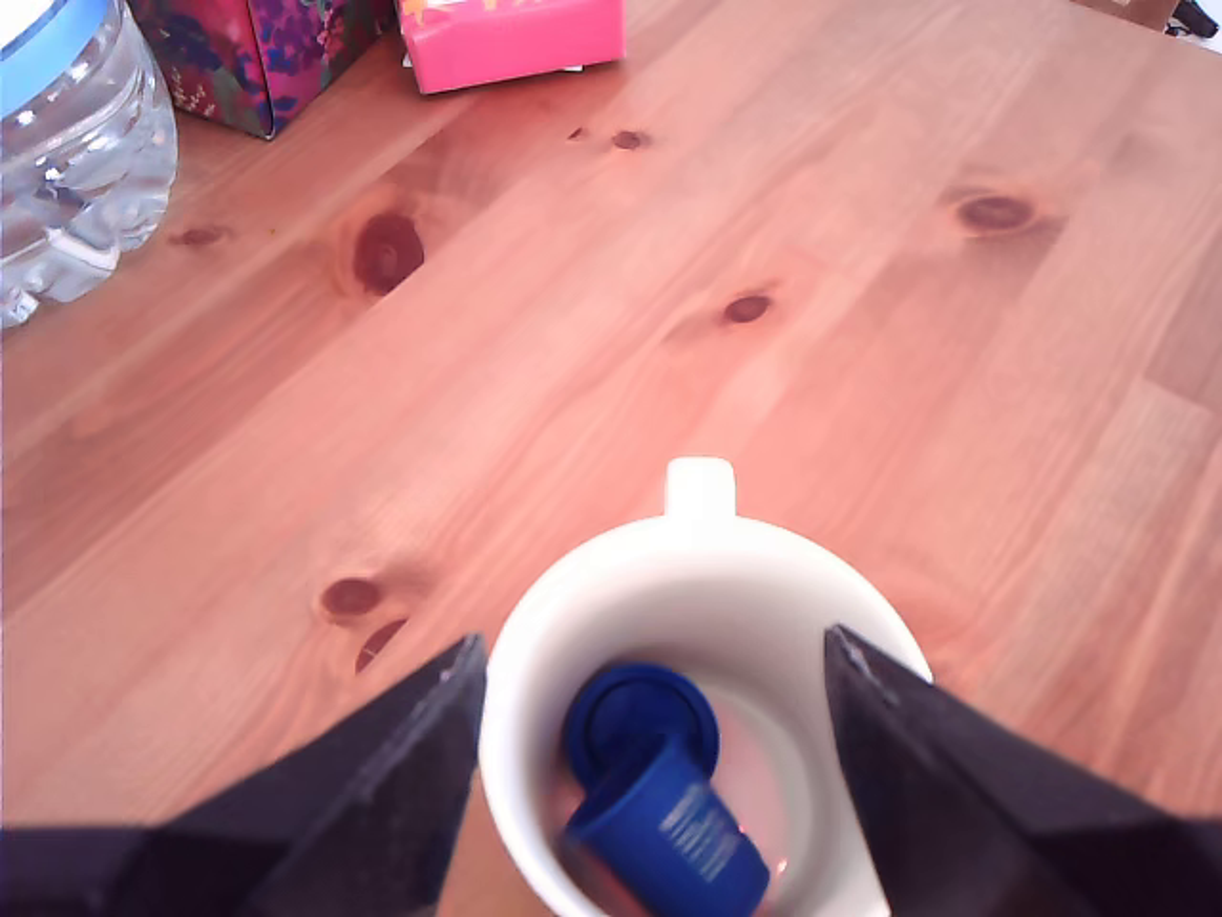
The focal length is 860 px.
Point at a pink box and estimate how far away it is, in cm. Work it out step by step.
Position in the image: (468, 42)
Edges: (407, 46), (625, 46)
Size in the image = 625 - 407 = 218 px
Physical size ≈ 8.9 cm
Depth = focal length × physical size / size in the image = 860 × 8.9 / 218 = 35.1 cm
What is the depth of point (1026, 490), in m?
0.264
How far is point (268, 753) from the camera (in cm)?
22.5
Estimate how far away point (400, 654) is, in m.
0.239
